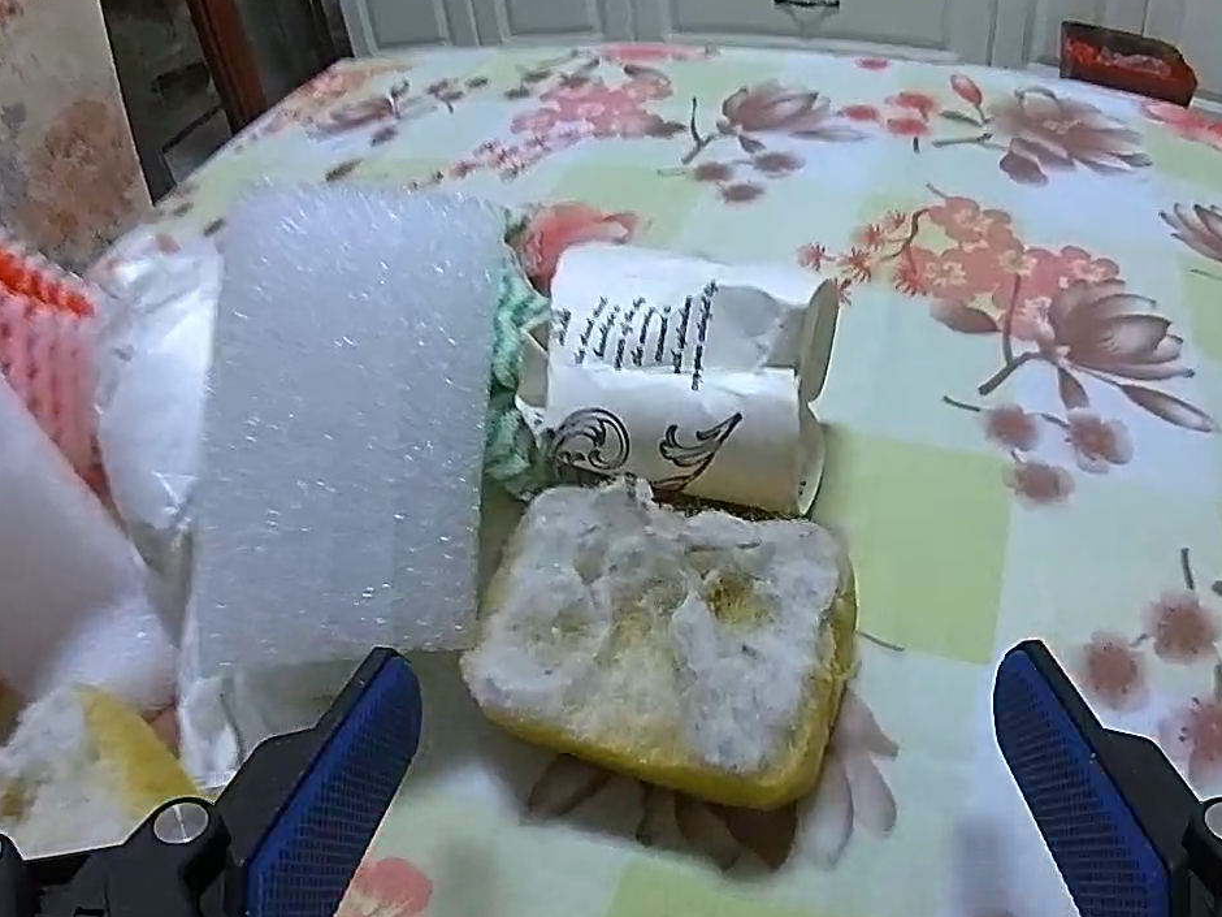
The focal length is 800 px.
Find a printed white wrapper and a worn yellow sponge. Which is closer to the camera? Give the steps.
Printed white wrapper: pixel (672, 371), depth ≈ 15.2 cm
Worn yellow sponge: pixel (672, 647), depth ≈ 13.1 cm
Depths: 13.1 < 15.2
Closer to the camera: worn yellow sponge
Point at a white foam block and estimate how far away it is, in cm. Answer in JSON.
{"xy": [354, 331], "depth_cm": 12.8}
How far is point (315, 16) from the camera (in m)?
1.756
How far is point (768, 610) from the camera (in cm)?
13.3
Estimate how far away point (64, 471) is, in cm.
15.6
